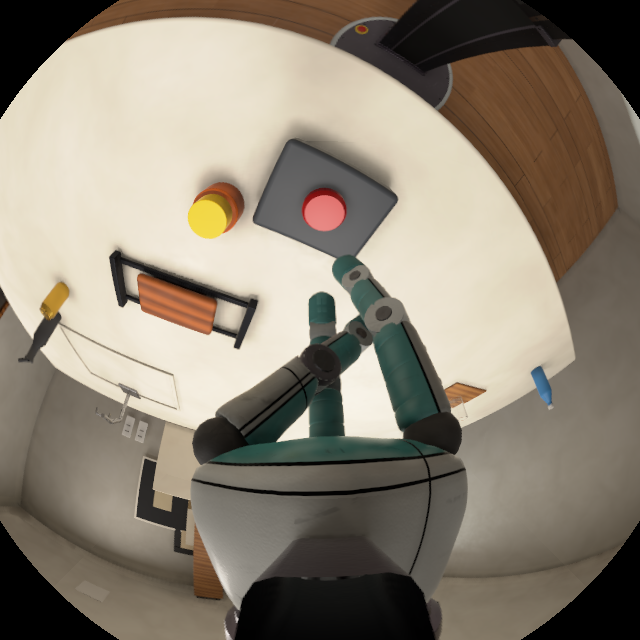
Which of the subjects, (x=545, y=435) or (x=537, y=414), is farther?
(x=537, y=414)

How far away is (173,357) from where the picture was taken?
1.951 ft

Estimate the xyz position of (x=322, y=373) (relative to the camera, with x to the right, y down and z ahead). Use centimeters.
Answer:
(0.1, 1.7, 7.3)

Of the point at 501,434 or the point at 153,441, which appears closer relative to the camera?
the point at 501,434

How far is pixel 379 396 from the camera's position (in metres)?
0.778

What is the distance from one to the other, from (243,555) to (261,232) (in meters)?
0.354

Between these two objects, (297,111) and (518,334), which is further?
(518,334)

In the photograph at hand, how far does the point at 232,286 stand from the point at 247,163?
22.5cm

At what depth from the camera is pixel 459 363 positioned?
625mm

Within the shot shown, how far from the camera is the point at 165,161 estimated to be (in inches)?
8.54

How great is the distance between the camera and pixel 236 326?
484 mm

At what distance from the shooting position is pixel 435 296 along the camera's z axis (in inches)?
16.46

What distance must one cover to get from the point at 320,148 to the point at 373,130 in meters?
0.073

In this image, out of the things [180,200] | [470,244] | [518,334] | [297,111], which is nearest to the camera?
[297,111]

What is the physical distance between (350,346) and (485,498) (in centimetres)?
279.1

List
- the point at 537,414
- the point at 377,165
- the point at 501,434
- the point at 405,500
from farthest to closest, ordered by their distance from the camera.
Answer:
the point at 501,434 > the point at 537,414 > the point at 377,165 > the point at 405,500

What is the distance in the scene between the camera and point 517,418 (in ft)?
4.907

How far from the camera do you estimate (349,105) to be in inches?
7.30

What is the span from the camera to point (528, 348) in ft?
1.937

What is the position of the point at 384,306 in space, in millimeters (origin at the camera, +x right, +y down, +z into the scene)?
(22, -5, 76)

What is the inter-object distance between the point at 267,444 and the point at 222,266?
37.9 centimetres

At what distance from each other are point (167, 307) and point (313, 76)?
45.9cm

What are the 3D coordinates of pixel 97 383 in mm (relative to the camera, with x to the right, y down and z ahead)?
(-1405, 401, 905)
